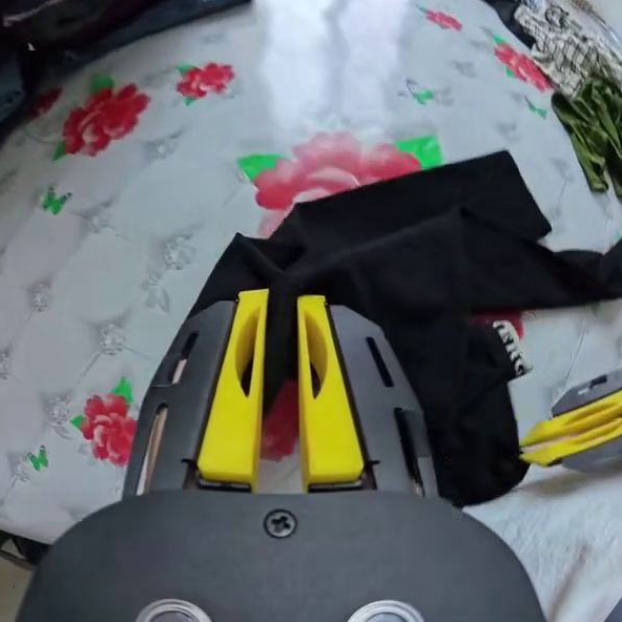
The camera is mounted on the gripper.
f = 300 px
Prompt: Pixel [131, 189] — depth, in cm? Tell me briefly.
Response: 28.9cm from the camera.

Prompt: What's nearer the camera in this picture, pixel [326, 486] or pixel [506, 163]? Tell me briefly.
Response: It's pixel [326, 486].

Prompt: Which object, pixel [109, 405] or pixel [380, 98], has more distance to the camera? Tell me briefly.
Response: Farther: pixel [380, 98]

